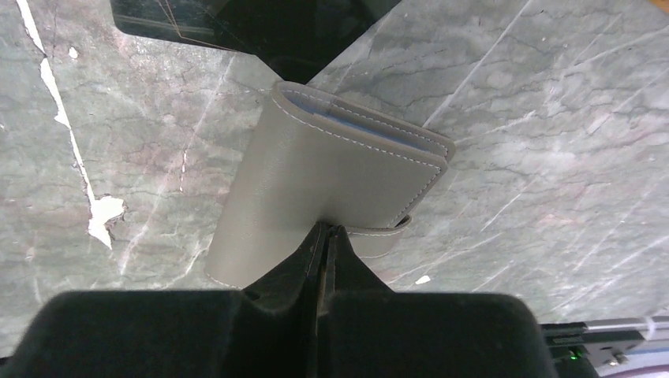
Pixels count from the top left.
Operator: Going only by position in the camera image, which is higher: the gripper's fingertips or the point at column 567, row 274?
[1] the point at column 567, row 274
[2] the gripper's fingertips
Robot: 2
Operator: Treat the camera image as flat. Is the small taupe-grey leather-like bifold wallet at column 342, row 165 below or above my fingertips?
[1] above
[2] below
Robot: 1
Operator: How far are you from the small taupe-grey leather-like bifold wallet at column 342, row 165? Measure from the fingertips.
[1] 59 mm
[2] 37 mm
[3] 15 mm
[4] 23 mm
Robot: 2
